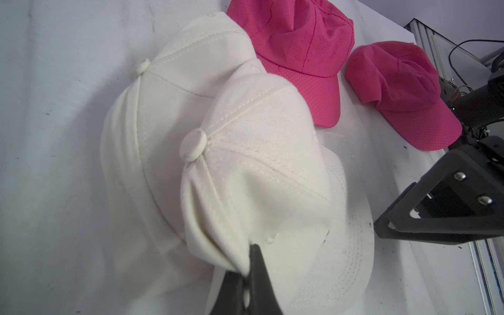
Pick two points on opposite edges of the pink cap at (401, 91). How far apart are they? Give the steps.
Actual span ≈ 20.5 cm
Opposite edges: (372, 44), (438, 149)
Apparent span = sqrt((438 - 372)^2 + (149 - 44)^2) = 124 px
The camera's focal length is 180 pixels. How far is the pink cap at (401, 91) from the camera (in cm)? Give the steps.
Distance from the camera = focal length * actual span / apparent span = 180 * 20.5 / 124 = 29.8 cm
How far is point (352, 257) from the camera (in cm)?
18.8
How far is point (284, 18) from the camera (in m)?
0.240
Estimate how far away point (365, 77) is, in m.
0.286
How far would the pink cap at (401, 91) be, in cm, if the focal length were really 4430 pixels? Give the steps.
Distance from the camera = focal length * actual span / apparent span = 4430 * 20.5 / 124 = 732.4 cm
